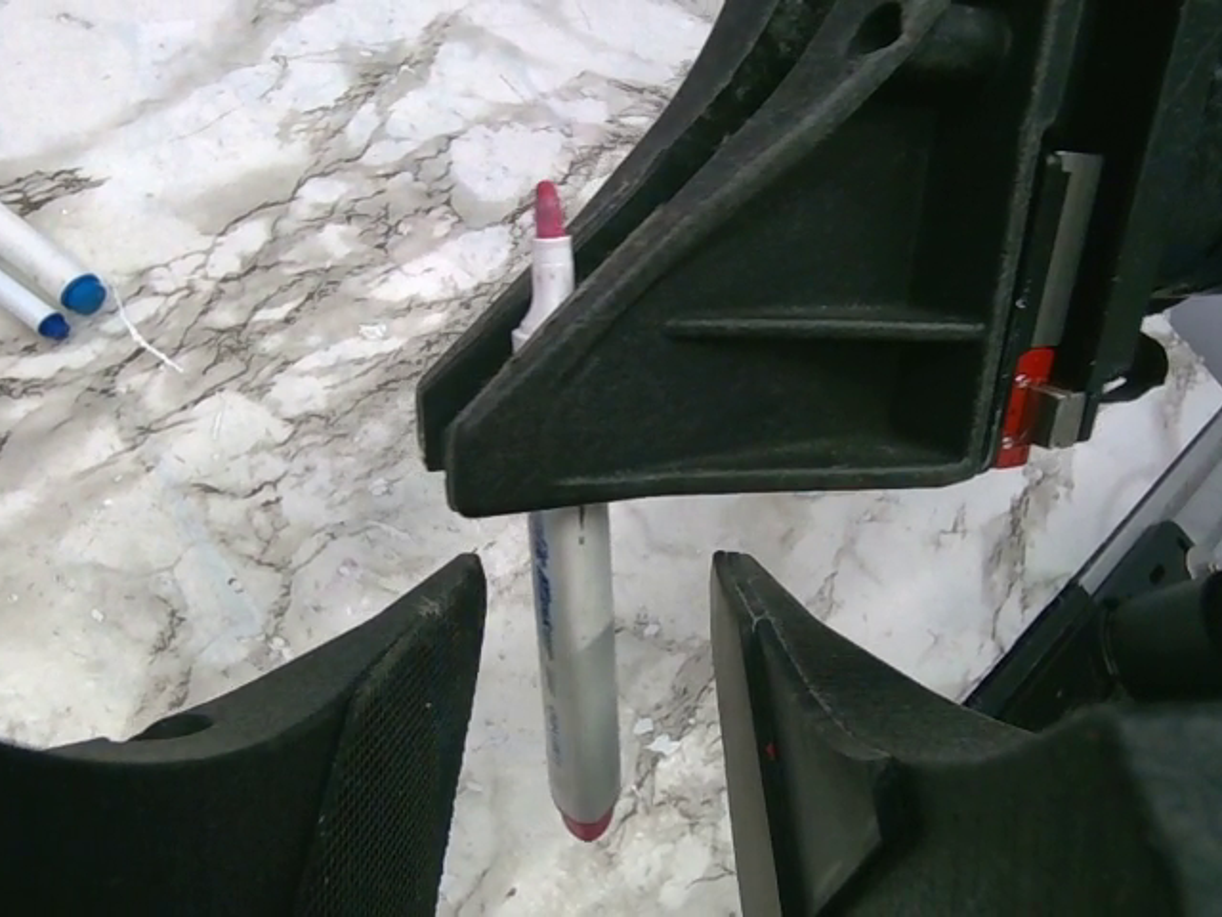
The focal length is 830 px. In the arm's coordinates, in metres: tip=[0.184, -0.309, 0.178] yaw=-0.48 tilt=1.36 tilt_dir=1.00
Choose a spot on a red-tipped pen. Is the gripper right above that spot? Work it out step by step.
Red-tipped pen: at (571, 650)
Where the gripper would land: (597, 571)
Offset right in the image ~ -0.008 m
Offset up in the image ~ -0.018 m
Image right, in the arm's axes = (cos(yaw), sin(yaw)) = (cos(-0.48), sin(-0.48)) = (0.887, -0.462)
Image up, in the arm's axes = (-sin(yaw), cos(yaw)) = (0.462, 0.887)
Move = offset right * image right + offset up * image up = -0.008 * (0.887, -0.462) + (-0.018) * (0.462, 0.887) = (-0.015, -0.012) m
Target = tip + move = (0.184, -0.309) + (-0.015, -0.012) = (0.169, -0.321) m
Distance to move = sqrt((-0.015)**2 + (-0.012)**2) = 0.019 m
Lined up (within 0.02 m)? 0.019 < 0.02, so yes
